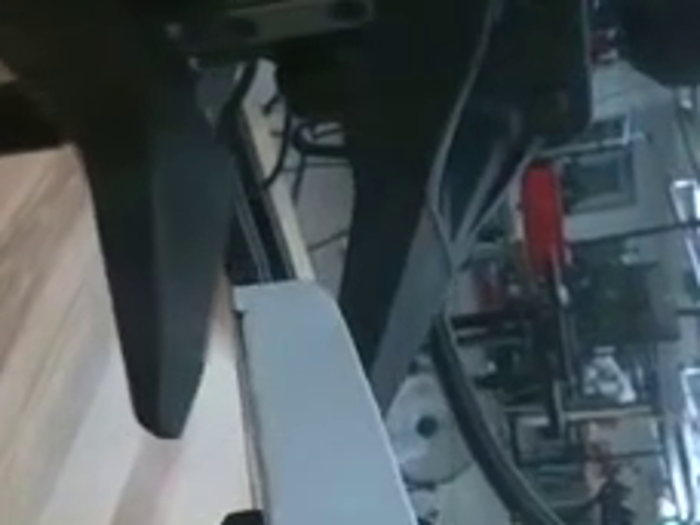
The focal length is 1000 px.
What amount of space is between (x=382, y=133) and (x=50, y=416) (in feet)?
0.871

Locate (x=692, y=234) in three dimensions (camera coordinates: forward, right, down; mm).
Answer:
(4859, 1562, -109)

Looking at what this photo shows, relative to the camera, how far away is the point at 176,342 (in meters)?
0.161

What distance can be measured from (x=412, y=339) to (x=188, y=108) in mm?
66

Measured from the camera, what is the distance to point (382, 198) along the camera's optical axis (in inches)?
6.03

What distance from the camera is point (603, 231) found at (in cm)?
495.5

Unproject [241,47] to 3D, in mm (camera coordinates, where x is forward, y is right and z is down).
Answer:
(196, -21, -41)

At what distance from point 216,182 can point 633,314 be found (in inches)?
191.39

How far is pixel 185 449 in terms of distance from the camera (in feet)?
1.659

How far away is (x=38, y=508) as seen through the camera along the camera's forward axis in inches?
14.11

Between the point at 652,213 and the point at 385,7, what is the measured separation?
195.18 inches

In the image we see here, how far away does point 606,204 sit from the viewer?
4979 mm

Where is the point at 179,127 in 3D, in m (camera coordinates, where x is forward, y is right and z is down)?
(0.181, -0.031, -0.024)

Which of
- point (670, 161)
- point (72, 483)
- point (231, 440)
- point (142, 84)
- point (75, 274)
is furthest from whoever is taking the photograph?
point (670, 161)

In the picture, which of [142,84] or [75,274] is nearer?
[142,84]

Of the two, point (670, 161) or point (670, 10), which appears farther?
point (670, 161)

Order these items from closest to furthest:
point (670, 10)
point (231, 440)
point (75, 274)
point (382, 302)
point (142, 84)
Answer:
point (382, 302), point (142, 84), point (670, 10), point (75, 274), point (231, 440)

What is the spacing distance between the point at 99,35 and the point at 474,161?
0.066m

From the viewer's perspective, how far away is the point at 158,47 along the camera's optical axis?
0.587ft

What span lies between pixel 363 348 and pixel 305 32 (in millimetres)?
74

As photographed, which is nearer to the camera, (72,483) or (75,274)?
(72,483)

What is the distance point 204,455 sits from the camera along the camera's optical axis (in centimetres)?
52.8

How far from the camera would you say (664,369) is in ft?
15.694
